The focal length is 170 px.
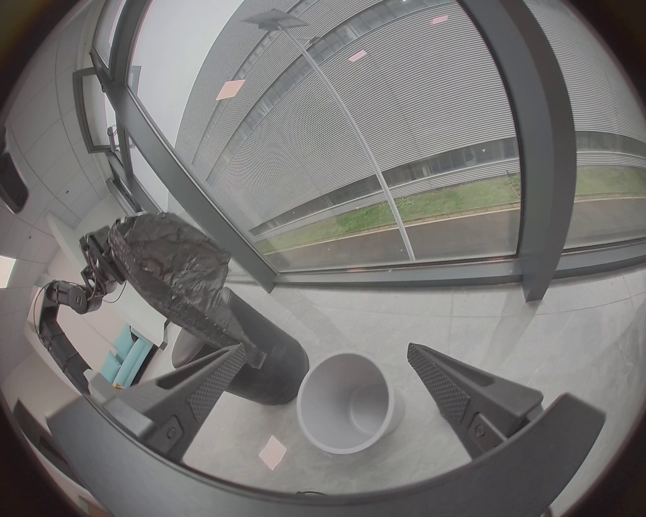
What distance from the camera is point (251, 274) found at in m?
1.200

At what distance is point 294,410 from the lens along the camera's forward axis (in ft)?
1.777

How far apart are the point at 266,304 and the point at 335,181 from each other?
3.262ft

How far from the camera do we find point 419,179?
0.446 m

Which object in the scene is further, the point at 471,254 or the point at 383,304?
the point at 383,304

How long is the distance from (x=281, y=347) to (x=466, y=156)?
82.2 centimetres

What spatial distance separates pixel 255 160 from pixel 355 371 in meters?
0.838

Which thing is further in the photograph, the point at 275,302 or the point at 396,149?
the point at 275,302

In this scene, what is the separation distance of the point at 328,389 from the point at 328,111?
787 millimetres

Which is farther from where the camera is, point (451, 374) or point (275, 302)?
point (275, 302)

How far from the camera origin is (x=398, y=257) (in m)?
0.702

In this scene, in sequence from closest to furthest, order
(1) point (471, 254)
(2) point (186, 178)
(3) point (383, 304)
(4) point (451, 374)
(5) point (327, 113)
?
(4) point (451, 374) → (5) point (327, 113) → (1) point (471, 254) → (3) point (383, 304) → (2) point (186, 178)

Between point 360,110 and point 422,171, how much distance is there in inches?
9.60

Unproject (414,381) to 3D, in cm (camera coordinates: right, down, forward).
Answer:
(27.8, 37.0, 42.5)

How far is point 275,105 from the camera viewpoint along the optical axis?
44.0cm

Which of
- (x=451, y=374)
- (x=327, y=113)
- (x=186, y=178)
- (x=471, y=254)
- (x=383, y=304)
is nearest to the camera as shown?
(x=451, y=374)

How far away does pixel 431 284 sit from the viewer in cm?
60.6

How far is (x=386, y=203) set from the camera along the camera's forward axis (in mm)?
555

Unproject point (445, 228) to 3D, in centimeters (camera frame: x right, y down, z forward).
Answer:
(41.5, -10.4, 50.9)

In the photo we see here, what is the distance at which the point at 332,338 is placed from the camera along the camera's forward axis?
71.7 centimetres

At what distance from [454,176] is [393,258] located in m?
0.407

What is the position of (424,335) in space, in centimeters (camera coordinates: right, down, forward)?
(34.3, 25.7, 51.2)

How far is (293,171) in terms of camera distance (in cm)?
61.8
